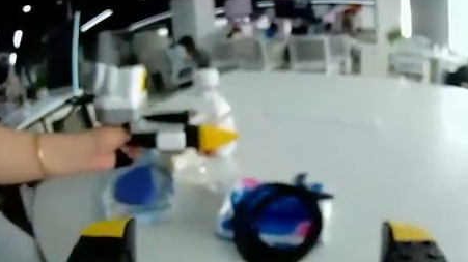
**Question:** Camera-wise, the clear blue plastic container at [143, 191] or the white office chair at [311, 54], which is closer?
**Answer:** The clear blue plastic container.

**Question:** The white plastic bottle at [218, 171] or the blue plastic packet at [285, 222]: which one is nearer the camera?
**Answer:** The blue plastic packet.

